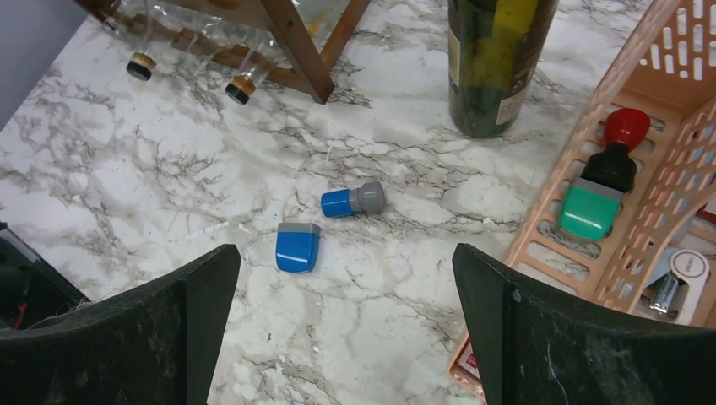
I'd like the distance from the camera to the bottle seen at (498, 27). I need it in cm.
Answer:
The bottle seen at (498, 27) sits about 24.3 centimeters away.
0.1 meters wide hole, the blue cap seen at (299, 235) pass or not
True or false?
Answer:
True.
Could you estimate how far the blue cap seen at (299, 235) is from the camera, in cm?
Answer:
39.0 centimeters or so.
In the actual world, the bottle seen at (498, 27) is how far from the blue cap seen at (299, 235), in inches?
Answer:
approx 10.4 inches
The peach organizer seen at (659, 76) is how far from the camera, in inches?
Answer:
About 12.8 inches from the camera.
